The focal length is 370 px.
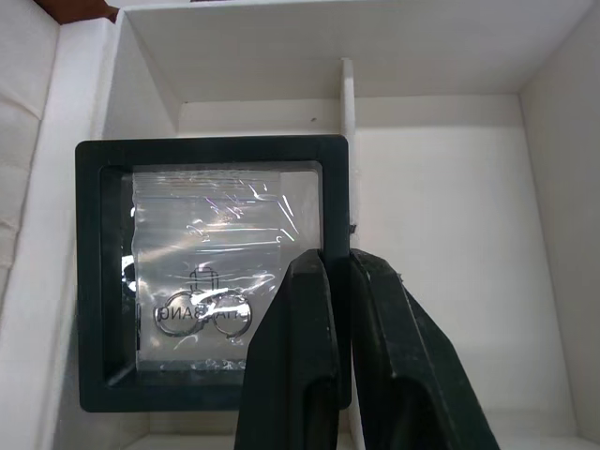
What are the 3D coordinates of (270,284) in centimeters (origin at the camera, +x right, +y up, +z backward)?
(-0.8, -1.6, -10.0)

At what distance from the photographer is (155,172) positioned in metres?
0.103

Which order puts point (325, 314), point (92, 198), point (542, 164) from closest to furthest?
point (325, 314), point (92, 198), point (542, 164)

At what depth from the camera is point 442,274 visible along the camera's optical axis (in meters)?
0.150

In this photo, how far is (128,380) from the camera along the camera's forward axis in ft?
0.313

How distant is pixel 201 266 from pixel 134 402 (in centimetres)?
3.7

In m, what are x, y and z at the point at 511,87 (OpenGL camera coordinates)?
(0.093, 0.060, -0.159)

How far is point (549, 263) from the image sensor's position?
0.147 m

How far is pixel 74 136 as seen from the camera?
0.120 m

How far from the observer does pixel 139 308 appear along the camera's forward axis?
0.330ft

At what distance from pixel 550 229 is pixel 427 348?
11.7 cm

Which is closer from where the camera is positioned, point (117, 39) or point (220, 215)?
point (220, 215)

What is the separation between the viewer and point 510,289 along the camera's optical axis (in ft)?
0.479

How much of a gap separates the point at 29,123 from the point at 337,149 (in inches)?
3.78

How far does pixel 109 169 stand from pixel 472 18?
0.123 meters

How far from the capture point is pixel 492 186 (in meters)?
0.159

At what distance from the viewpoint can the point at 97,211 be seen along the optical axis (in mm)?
95

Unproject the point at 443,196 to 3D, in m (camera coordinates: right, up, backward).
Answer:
(0.063, 0.012, -0.159)

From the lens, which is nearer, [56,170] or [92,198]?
[92,198]

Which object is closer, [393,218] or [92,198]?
[92,198]

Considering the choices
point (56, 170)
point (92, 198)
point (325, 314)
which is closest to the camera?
point (325, 314)

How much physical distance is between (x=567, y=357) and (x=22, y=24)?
21.9 centimetres

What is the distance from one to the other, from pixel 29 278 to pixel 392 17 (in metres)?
0.138
